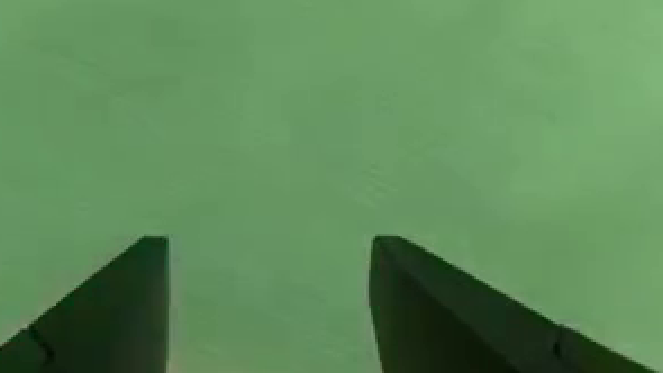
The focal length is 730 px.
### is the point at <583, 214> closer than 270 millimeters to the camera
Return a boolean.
true

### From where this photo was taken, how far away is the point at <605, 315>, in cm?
16.3 centimeters

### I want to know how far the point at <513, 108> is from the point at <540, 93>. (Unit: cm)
0.7 centimeters

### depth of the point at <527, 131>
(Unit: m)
0.158 meters

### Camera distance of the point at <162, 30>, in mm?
140 millimeters

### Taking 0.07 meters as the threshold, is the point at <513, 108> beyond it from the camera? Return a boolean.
true

